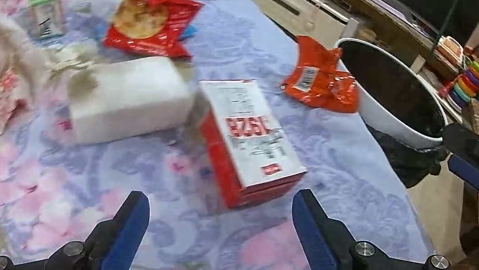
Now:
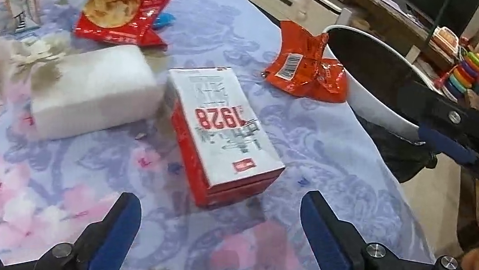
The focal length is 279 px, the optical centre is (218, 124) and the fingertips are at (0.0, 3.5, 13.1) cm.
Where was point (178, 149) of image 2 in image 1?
[207, 155]
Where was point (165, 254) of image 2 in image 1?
[198, 250]
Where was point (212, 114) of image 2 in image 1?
[241, 123]
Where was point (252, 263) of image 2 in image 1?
[277, 259]
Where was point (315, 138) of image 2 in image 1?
[329, 146]
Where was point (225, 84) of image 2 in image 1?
[250, 95]
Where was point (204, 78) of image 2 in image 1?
[232, 90]
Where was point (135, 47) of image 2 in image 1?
[166, 58]
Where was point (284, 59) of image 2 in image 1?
[301, 72]
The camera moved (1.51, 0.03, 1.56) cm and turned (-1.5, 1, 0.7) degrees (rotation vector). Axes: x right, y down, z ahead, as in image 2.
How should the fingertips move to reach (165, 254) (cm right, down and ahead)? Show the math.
In image 1: (198, 250)
Lens distortion: too large to triangulate
Depth ≈ 13.0 cm
Right of the camera ≈ -2.7 cm
Down from the camera ≈ 6.7 cm
From the fingertips = (right, down, depth) − fingertips = (-2.7, 6.7, 13.0) − (0.0, 3.5, 13.1) = (-2.7, 3.2, -0.1) cm
Would closing now pinch that exact spot? no
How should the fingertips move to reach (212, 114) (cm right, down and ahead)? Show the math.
In image 1: (241, 123)
Lens distortion: small
With the camera's turn undone = (241, 123) rotated by (1.5, -1, -0.7) degrees = (236, 115)
Disparity in x = 236 − 212 = 24 px
Pixels from centre = 236 − 218 = 18 px
Depth = (focal length × move right − pixels from centre × move ahead) ÷ disparity = (279 × 1.51 − 18 × 1.56) ÷ 24 = (421.29 − 28.08) ÷ 24 = 393.21 ÷ 24 = 16.4 cm
Right of the camera = (x − centre x) × depth ÷ focal length = (212 − 218) × 16.4 ÷ 279 = -0.4 cm
Down from the camera = (y − centre y) × depth ÷ focal length = (114 − 124) × 16.4 ÷ 279 = -0.6 cm
From the fingertips = (right, down, depth) − fingertips = (-0.4, -0.6, 16.4) − (0.0, 3.5, 13.1) = (-0.4, -4.1, 3.3) cm
Would closing now pinch that exact spot? no
